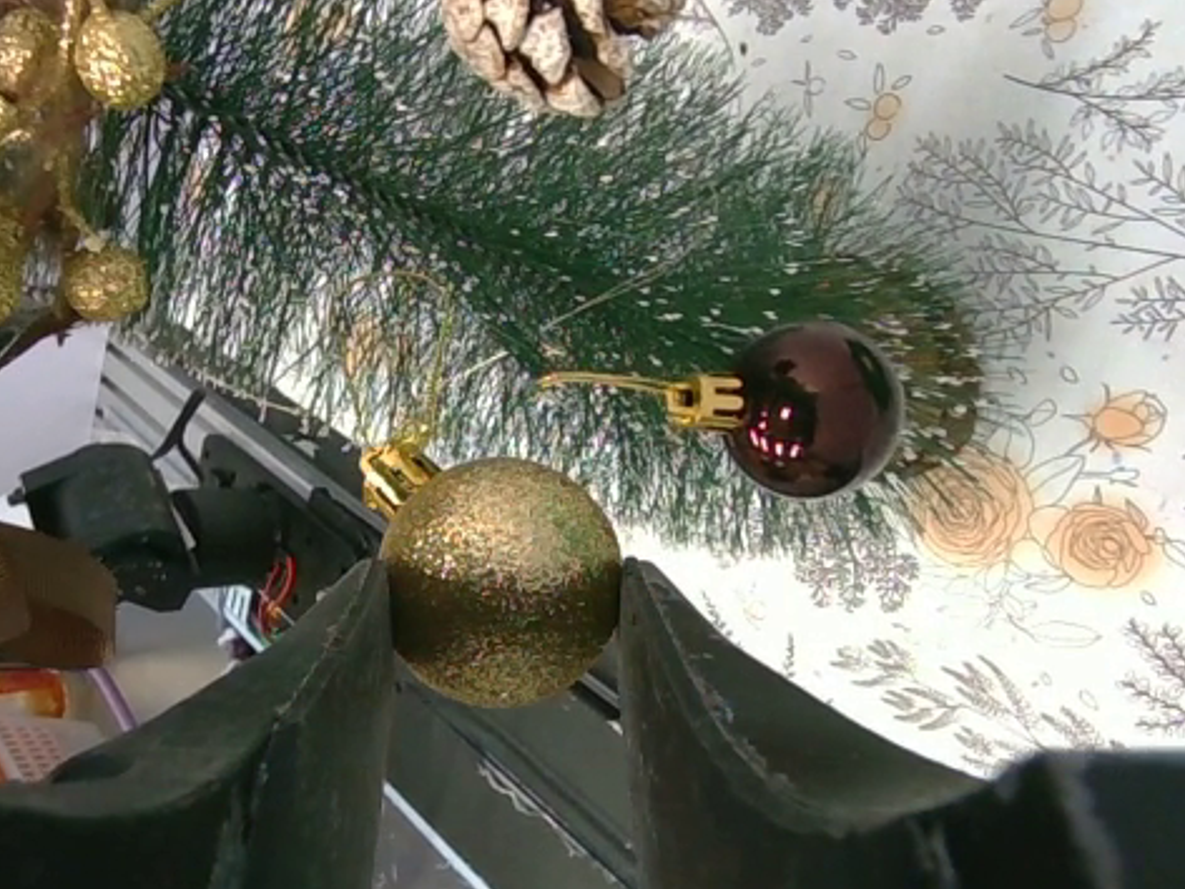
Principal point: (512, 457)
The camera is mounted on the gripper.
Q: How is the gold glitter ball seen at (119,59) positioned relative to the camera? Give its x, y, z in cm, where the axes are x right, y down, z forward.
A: (-5.2, -5.3, 12.9)
